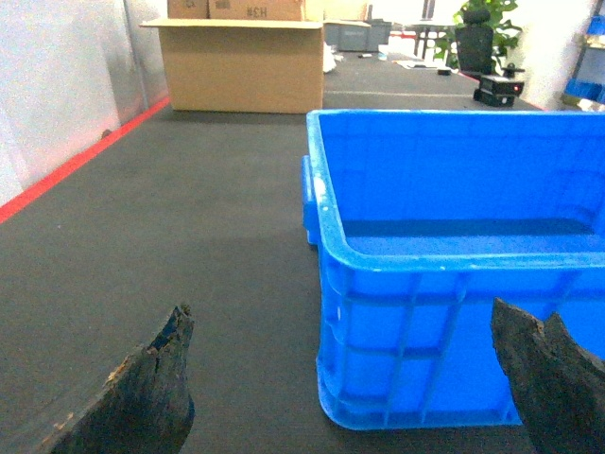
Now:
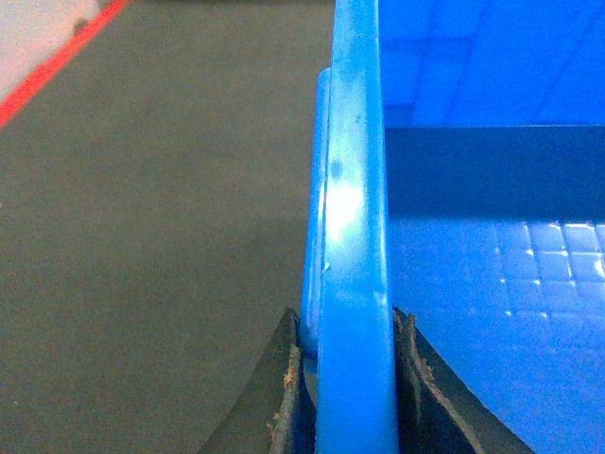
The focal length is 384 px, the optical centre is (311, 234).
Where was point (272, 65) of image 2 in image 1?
[258, 155]
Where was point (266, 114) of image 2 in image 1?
[257, 180]
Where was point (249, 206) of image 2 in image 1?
[251, 224]
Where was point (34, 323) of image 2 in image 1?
[97, 287]
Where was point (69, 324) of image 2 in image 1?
[124, 286]
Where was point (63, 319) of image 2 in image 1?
[119, 284]
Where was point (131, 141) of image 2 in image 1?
[156, 195]
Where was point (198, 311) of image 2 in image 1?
[222, 275]
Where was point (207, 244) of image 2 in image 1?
[223, 243]
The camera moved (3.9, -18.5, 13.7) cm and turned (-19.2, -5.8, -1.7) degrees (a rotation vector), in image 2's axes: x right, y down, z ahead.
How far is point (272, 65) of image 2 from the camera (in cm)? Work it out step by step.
Match in image 1: (258, 155)
Lens distortion: small
Corrected for the turn = (258, 155) rotated by (19.2, 5.8, 1.7) degrees = (298, 5)
Shift in y = 5 - 65 = -60 px
Pixels from centre = 5 - 234 = -229 px
Depth = (focal length · move down - pixels from centre · move ahead) / shift = (384 · (-18.5) - (-229) · 13.7) / (-60) = (-7104 - (-3137.3)) / (-60) = -3966.7 / (-60) = 66.1 cm
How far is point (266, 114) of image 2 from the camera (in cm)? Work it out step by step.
Match in image 1: (257, 180)
Lens distortion: small
Corrected for the turn = (257, 180) rotated by (19.2, 5.8, 1.7) degrees = (297, 37)
Shift in y = 37 - 114 = -77 px
Pixels from centre = 37 - 234 = -197 px
Depth = (focal length · move down - pixels from centre · move ahead) / shift = (384 · (-18.5) - (-197) · 13.7) / (-77) = (-7104 - (-2698.9)) / (-77) = -4405.1 / (-77) = 57.2 cm
